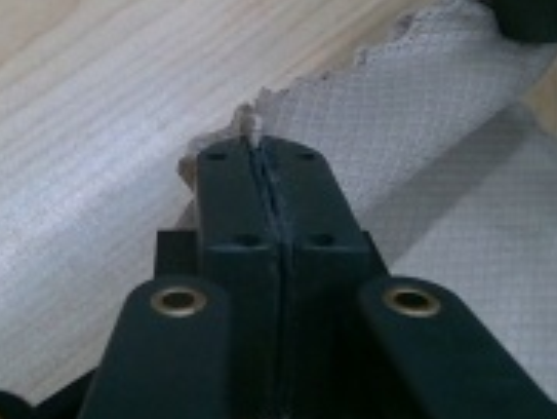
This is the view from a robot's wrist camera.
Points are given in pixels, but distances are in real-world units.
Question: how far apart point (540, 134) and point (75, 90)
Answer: 12.5 centimeters

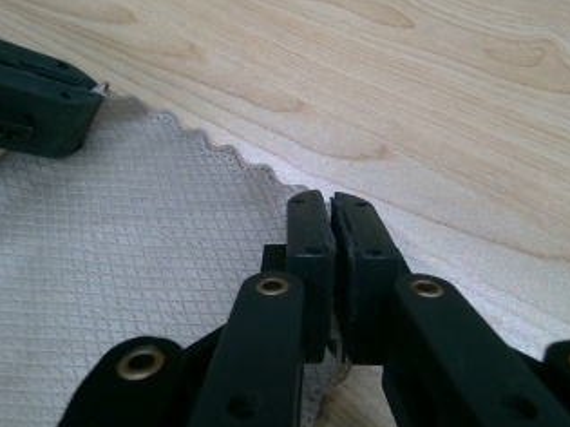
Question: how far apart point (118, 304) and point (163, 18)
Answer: 11.7 centimeters

